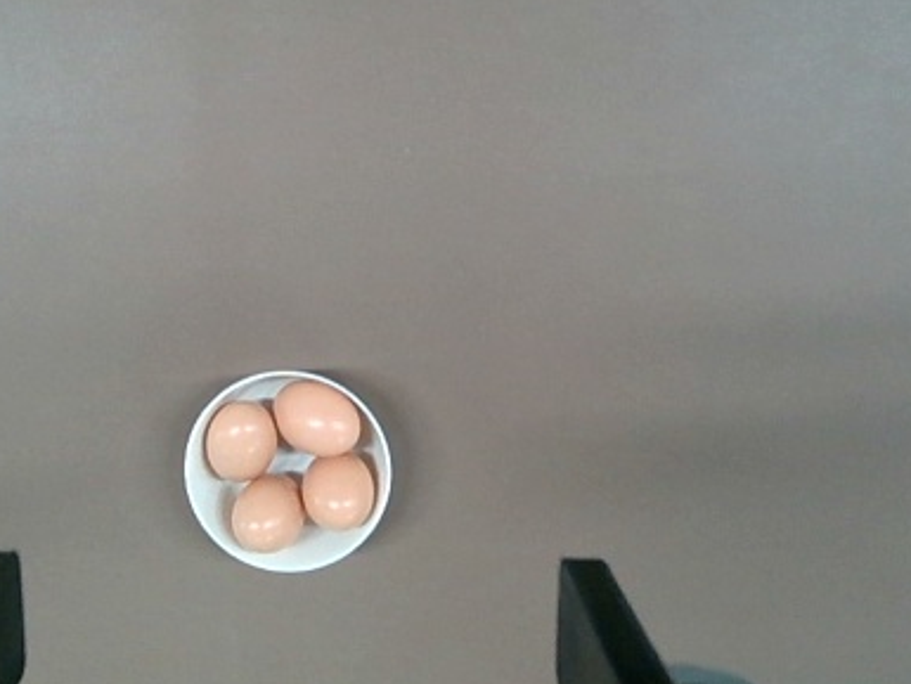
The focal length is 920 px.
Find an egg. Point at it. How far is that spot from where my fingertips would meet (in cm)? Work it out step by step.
Where the fingertips would meet: at (298, 578), depth ≈ 16.4 cm
Egg: at (318, 420), depth ≈ 52.2 cm
Ahead = object depth - fingertip depth = 52.2 - 16.4 = 35.8 cm
Right of the fingertips ≈ -1.2 cm
Down from the fingertips ≈ 4.0 cm
Distance = √(ahead² + right² + down²) = √(35.8² + (-1.2)² + 4.0²) = 36.0 cm
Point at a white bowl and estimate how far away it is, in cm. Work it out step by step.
Location: (318, 547)
Opposite edges: (185, 472), (391, 472)
Size in the image = 391 - 185 = 206 px
True size ≈ 12.1 cm
Distance from the camera = focal length × true size / size in the image = 920 × 12.1 / 206 = 54.0 cm
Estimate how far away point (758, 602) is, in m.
0.569
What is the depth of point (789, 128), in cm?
54.2
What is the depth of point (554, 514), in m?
0.569
